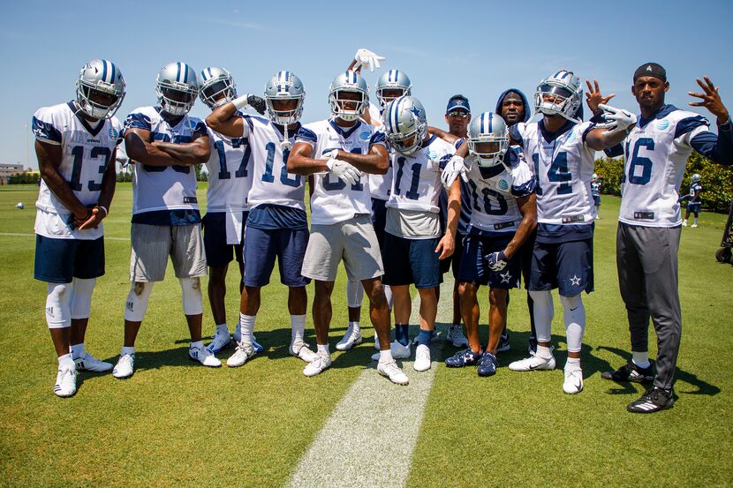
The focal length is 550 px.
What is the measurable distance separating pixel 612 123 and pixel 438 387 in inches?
97.3

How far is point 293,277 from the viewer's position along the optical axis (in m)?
4.95

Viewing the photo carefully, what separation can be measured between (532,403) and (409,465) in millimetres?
1333

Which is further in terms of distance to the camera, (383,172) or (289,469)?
(383,172)

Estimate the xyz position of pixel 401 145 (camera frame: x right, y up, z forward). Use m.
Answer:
(0.31, 0.88, 4.85)

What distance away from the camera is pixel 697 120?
3980 mm

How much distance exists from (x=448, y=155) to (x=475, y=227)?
0.71 m

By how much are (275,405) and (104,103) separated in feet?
8.93

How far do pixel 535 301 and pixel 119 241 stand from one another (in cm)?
1086

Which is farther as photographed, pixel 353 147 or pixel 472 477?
pixel 353 147

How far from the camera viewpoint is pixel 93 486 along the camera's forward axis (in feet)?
9.61

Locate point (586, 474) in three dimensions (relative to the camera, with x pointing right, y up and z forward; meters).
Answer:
(1.25, -1.30, 3.09)

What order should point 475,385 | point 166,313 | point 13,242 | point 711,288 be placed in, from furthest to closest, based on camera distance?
point 13,242 → point 711,288 → point 166,313 → point 475,385

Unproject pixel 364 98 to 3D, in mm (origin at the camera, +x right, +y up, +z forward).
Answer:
(-19, 1246, 4676)

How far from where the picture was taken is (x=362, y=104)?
4.69 meters

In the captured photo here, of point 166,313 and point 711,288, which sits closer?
point 166,313

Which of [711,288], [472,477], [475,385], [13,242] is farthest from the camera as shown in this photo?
[13,242]

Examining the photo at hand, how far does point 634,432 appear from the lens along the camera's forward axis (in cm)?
361

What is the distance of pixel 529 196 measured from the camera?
4.54 m

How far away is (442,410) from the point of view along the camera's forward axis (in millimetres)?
3920

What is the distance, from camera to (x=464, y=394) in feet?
13.9

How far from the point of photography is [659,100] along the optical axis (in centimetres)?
421

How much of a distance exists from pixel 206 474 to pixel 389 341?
2055 mm
